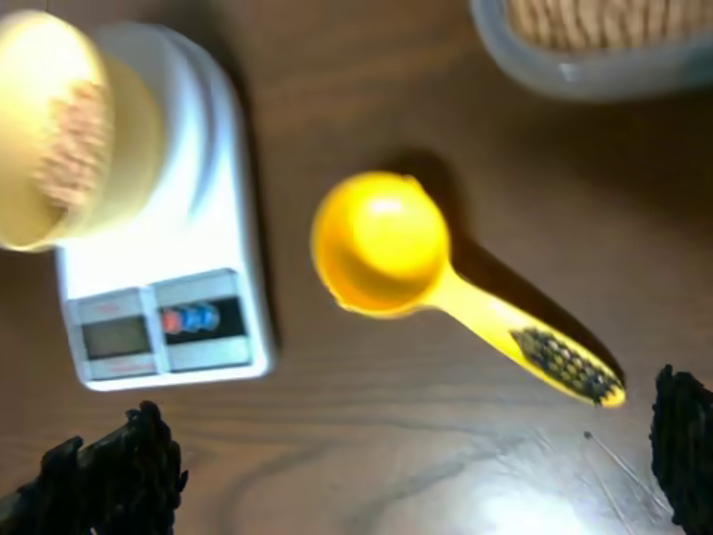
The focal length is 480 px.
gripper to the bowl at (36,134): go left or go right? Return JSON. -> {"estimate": "left"}
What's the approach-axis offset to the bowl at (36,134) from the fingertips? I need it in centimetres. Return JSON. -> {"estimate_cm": 21.4}
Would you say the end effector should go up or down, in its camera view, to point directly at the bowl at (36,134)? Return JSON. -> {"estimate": "up"}
